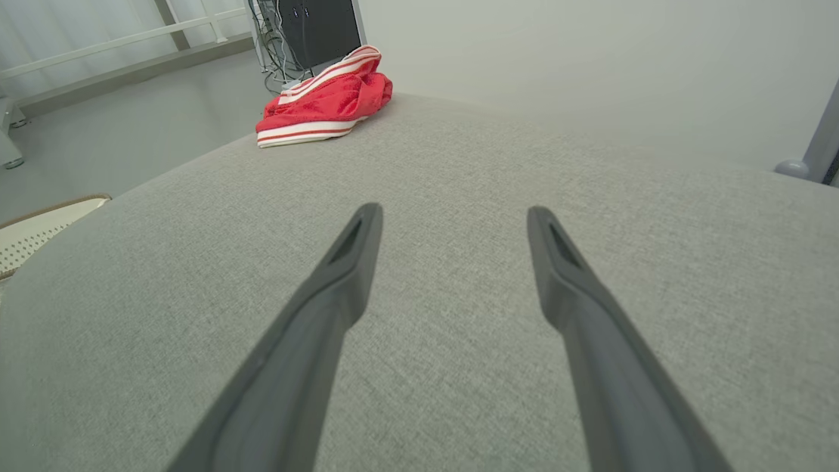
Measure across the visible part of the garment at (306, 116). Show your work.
Physical span ~ 17.6 cm
Endpoints: (257, 144), (382, 74)
Span in the image = sqrt((382 - 257)**2 + (144 - 74)**2) = 143 px
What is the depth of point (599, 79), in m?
0.640
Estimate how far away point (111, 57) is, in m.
2.181
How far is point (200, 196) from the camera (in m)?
0.350
